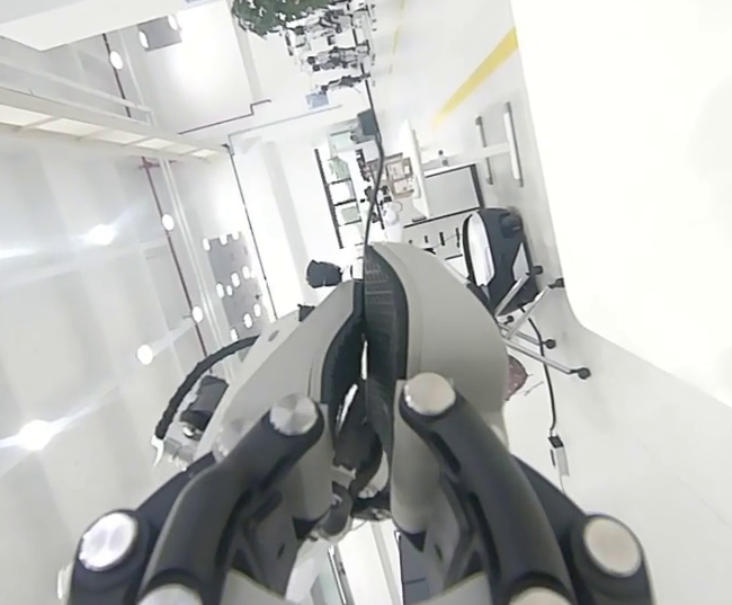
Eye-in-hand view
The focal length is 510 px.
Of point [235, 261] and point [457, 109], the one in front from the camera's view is point [457, 109].
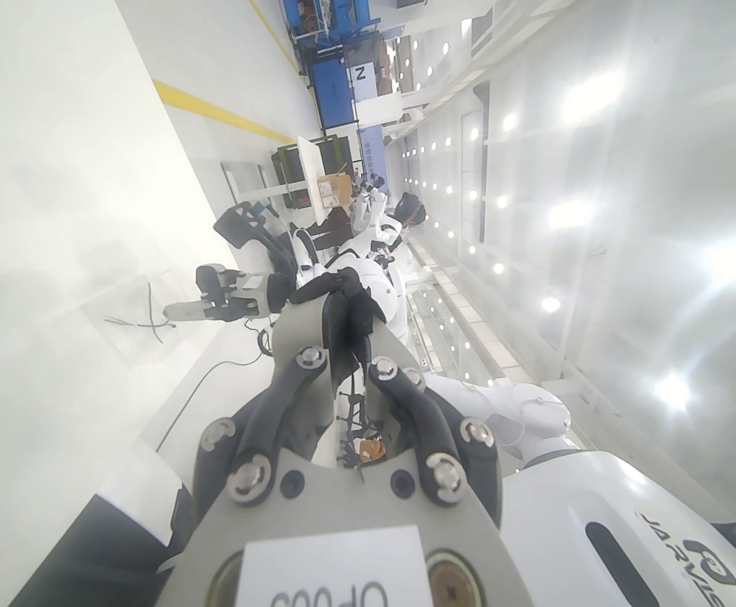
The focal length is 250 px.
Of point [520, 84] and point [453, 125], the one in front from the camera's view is point [520, 84].
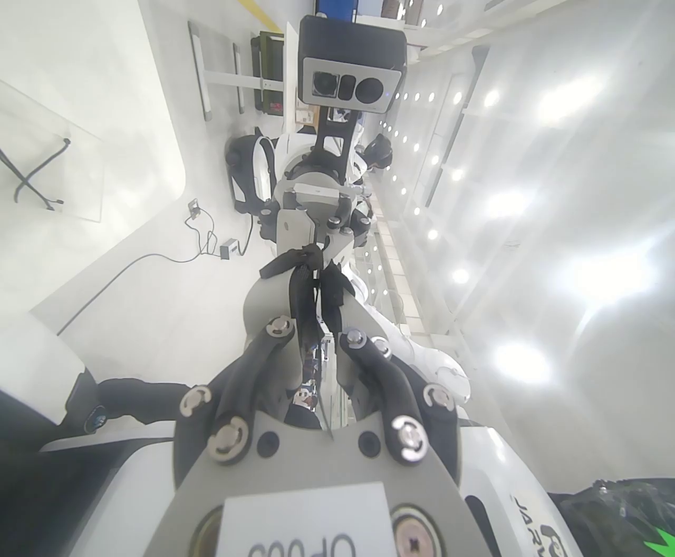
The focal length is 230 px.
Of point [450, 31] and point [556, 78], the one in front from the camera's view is point [556, 78].
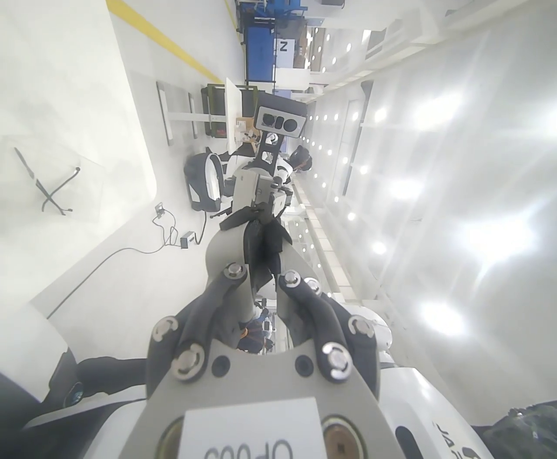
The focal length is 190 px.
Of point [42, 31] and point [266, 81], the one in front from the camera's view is point [42, 31].
